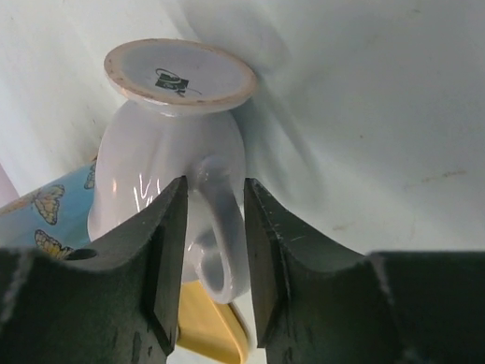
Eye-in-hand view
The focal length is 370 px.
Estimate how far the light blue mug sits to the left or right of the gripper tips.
left by 0.115 m
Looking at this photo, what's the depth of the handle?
roughly 0.163 m
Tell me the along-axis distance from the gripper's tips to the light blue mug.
roughly 0.034 m
